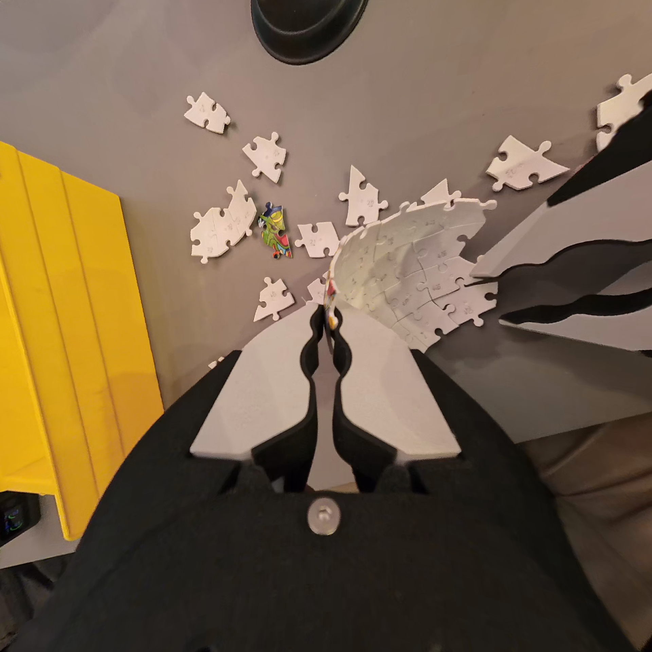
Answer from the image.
| far object the grey table at column 106, row 88 vs the curved puzzle shell at column 405, row 271 | grey table |
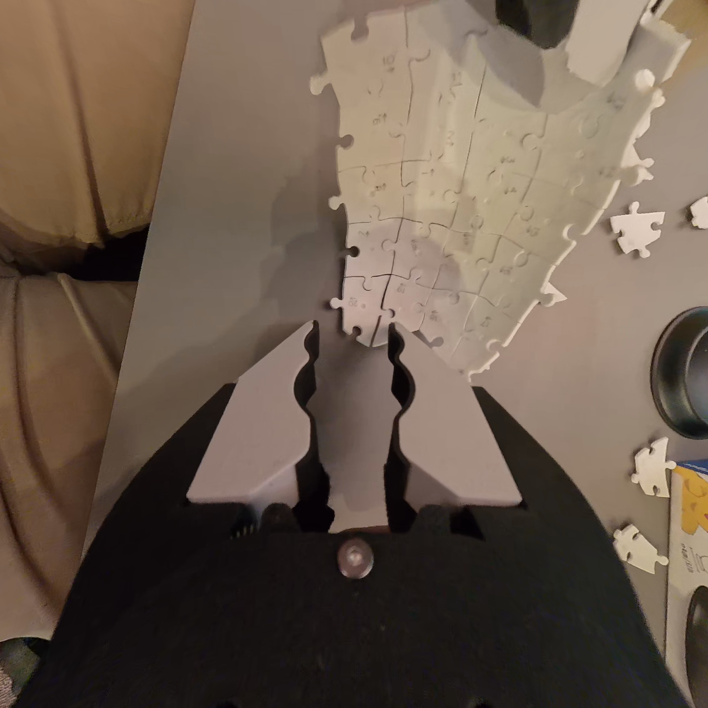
| far object the shell at column 440, row 199 vs the printed box at column 689, row 517 | printed box |
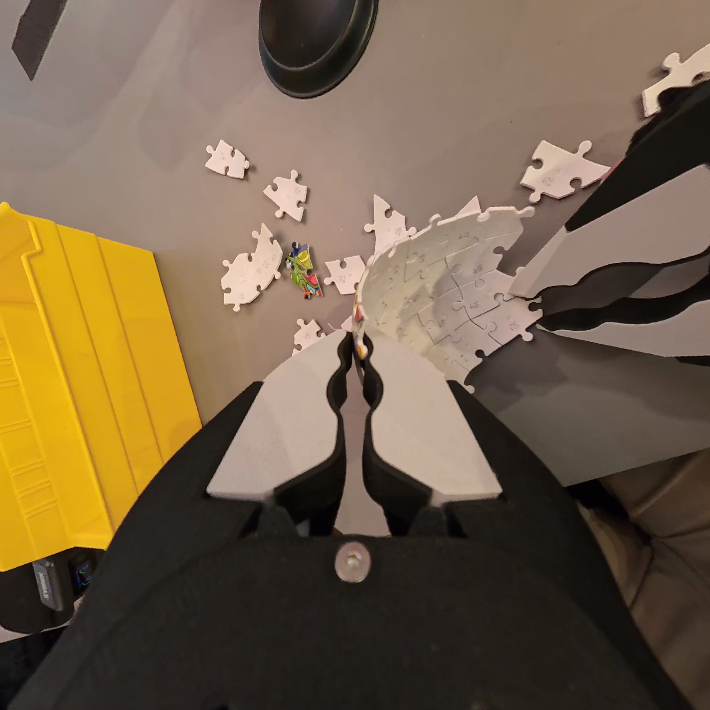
| far object the tabletop at column 384, row 146 vs pixel column 675, row 181 | tabletop at column 384, row 146 |
